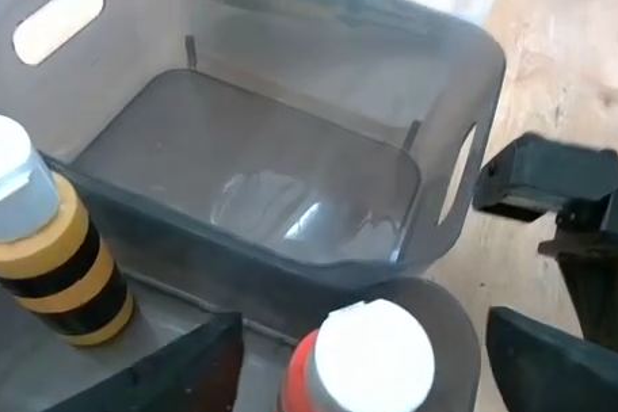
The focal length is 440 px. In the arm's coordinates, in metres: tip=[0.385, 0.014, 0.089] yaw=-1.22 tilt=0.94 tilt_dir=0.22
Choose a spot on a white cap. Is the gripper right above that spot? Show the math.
White cap: at (354, 382)
Where the gripper would land: (362, 324)
Gap right in the picture ~ -0.006 m
Gap up in the picture ~ -0.018 m
Picture right, in the arm's axes = (cos(yaw), sin(yaw)) = (cos(-1.22), sin(-1.22)) = (0.344, -0.939)
Picture up, in the arm's axes = (-sin(yaw), cos(yaw)) = (0.939, 0.344)
Move = gap right * picture right + gap up * picture up = -0.006 * (0.344, -0.939) + (-0.018) * (0.939, 0.344) = (-0.019, -0.001) m
Goal = tip + move = (0.385, 0.014) + (-0.019, -0.001) = (0.366, 0.013) m
Distance to move = sqrt((-0.019)**2 + (-0.001)**2) = 0.019 m
Lined up (within 0.02 m)? 0.019 < 0.02, so yes
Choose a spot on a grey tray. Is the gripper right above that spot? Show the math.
Grey tray: at (278, 175)
Where the gripper would land: (362, 324)
Gap right in the picture ~ -0.020 m
Gap up in the picture ~ 0.122 m
Picture right, in the arm's axes = (cos(yaw), sin(yaw)) = (cos(-1.22), sin(-1.22)) = (0.344, -0.939)
Picture up, in the arm's axes = (-sin(yaw), cos(yaw)) = (0.939, 0.344)
Move = gap right * picture right + gap up * picture up = -0.020 * (0.344, -0.939) + 0.122 * (0.939, 0.344) = (0.108, 0.061) m
Goal = tip + move = (0.385, 0.014) + (0.108, 0.061) = (0.493, 0.075) m
Distance to move = sqrt(0.108**2 + 0.061**2) = 0.124 m
Lined up (within 0.02 m)? 0.124 >= 0.02, so no
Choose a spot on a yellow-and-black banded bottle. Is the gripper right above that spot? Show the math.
Yellow-and-black banded bottle: at (21, 232)
Where the gripper would land: (362, 324)
Gap right in the picture ~ -0.090 m
Gap up in the picture ~ 0.024 m
Picture right, in the arm's axes = (cos(yaw), sin(yaw)) = (cos(-1.22), sin(-1.22)) = (0.344, -0.939)
Picture up, in the arm's axes = (-sin(yaw), cos(yaw)) = (0.939, 0.344)
Move = gap right * picture right + gap up * picture up = -0.090 * (0.344, -0.939) + 0.024 * (0.939, 0.344) = (-0.008, 0.093) m
Goal = tip + move = (0.385, 0.014) + (-0.008, 0.093) = (0.377, 0.107) m
Distance to move = sqrt((-0.008)**2 + 0.093**2) = 0.093 m
Lined up (within 0.02 m)? 0.093 >= 0.02, so no
